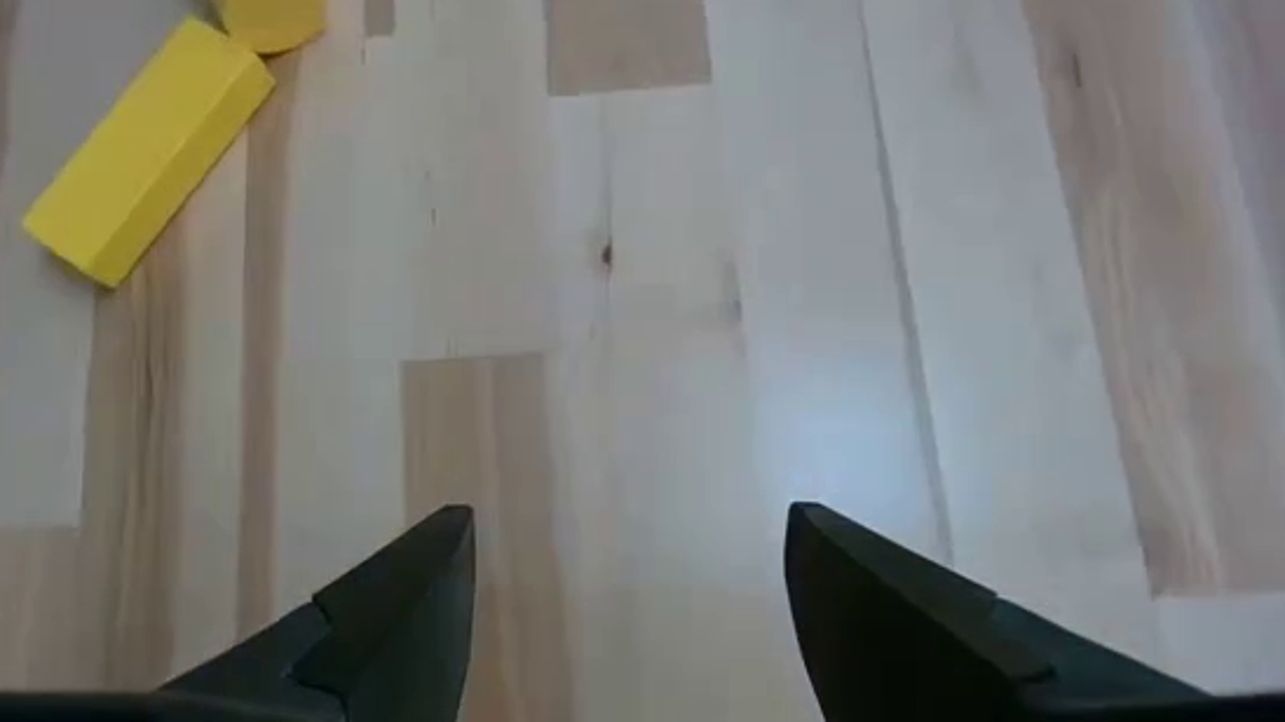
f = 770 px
Input: Can u tell how long the yellow block near (123, 186) is
Reply in plain English.
Output: Estimated 7.4 centimeters.
